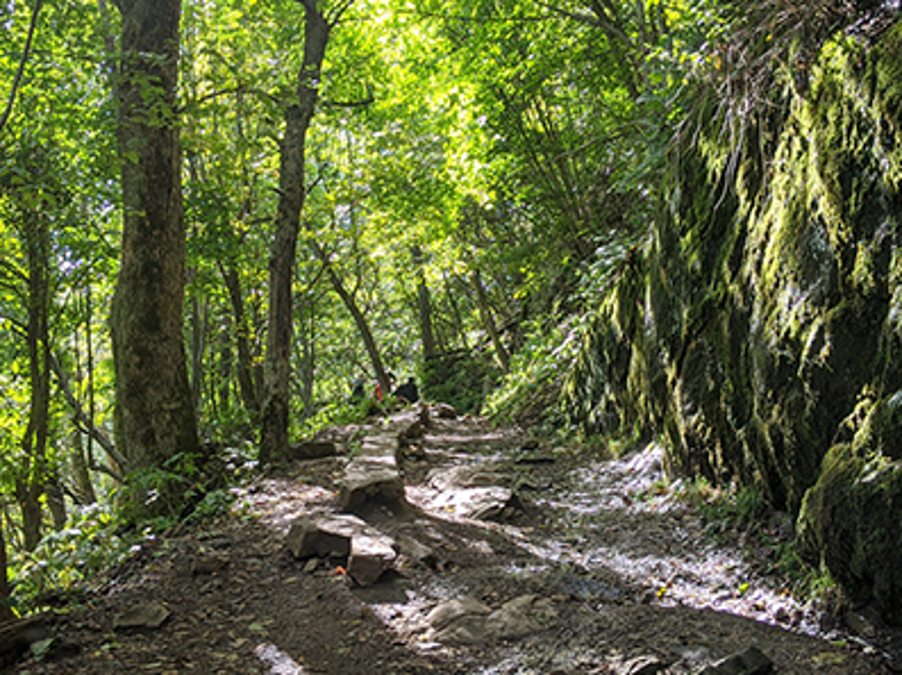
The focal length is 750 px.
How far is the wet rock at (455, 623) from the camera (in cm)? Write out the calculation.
Opposite edges: (427, 620), (486, 620)
True size ≈ 35.5 cm
Size in pixels = 486 - 427 = 59 px
Distance = focal length · true size / size in pixels = 750 · 35.5 / 59 = 451.3 cm
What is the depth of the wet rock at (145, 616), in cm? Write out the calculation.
Opposite edges: (116, 616), (170, 615)
True size ≈ 33.0 cm
Size in pixels = √((170 - 116)² + (616 - 615)²) = 54 px
Distance = focal length · true size / size in pixels = 750 · 33.0 / 54 = 458.3 cm
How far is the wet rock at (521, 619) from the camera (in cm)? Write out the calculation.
Opposite edges: (486, 628), (554, 604)
True size ≈ 42.6 cm
Size in pixels = √((554 - 486)² + (628 - 604)²) = 72 px
Distance = focal length · true size / size in pixels = 750 · 42.6 / 72 = 443.8 cm
